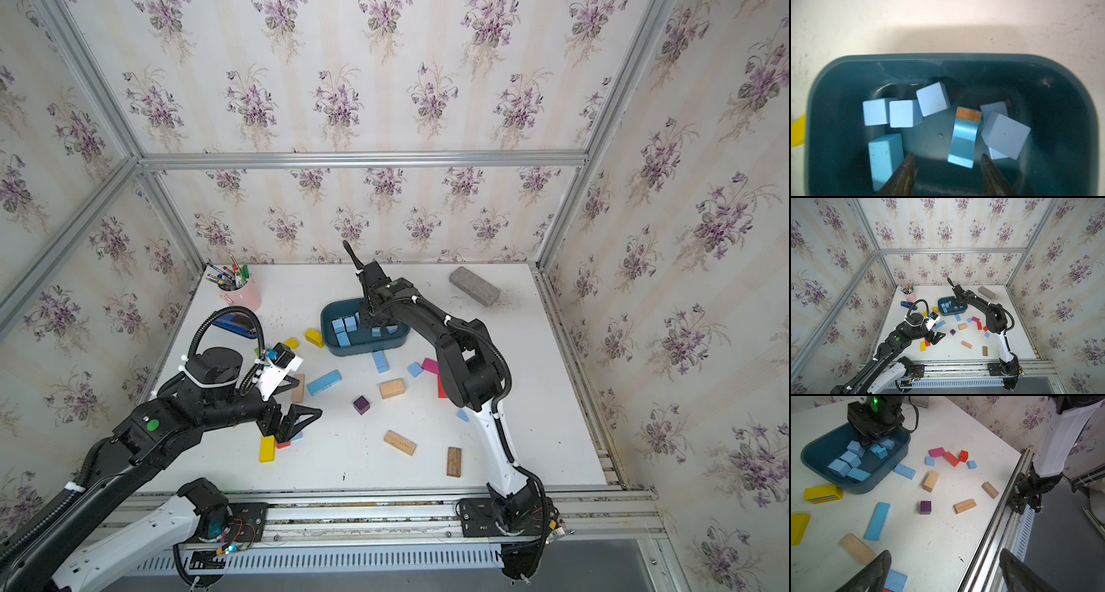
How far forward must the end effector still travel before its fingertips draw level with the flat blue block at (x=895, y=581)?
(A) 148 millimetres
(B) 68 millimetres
B

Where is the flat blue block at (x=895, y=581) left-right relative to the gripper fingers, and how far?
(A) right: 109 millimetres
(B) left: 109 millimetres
B

